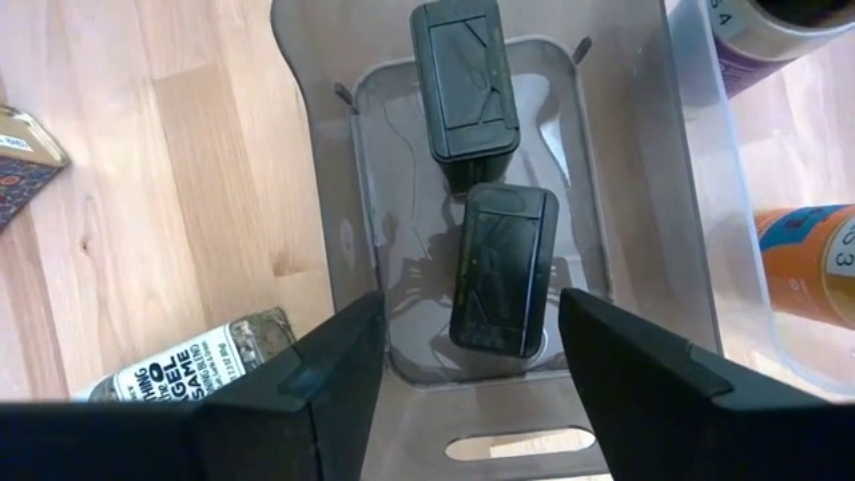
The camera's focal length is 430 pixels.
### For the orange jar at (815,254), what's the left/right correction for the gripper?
127 millimetres right

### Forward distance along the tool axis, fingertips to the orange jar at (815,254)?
44 millimetres

